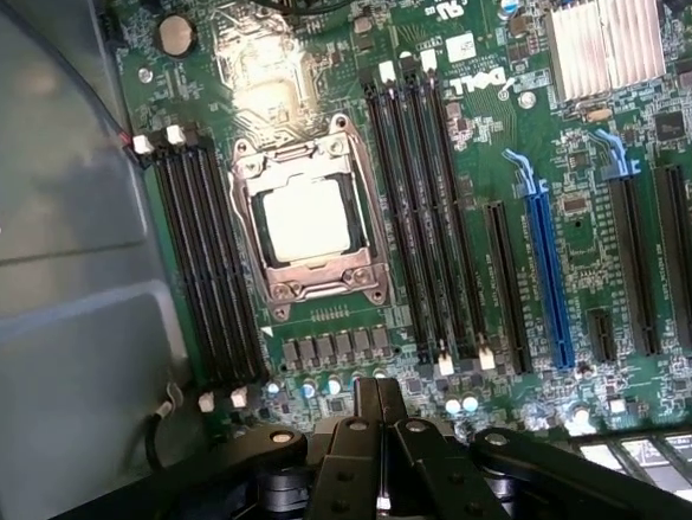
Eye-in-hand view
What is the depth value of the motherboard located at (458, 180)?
Estimated at 23.9 cm.
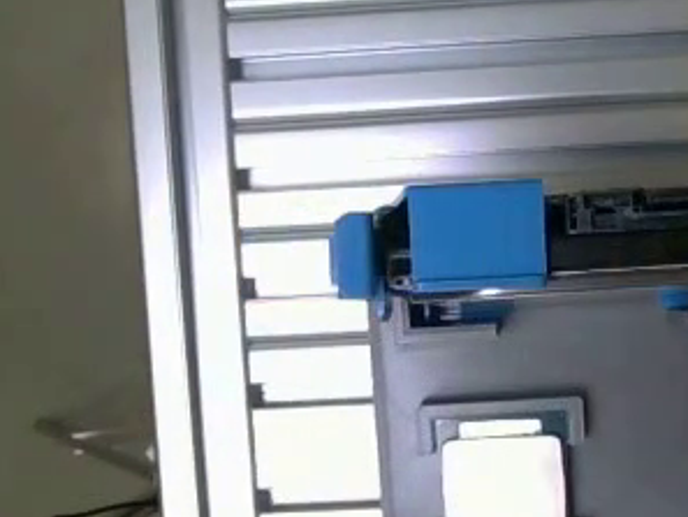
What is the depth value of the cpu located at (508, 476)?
Estimated at 30.1 cm.
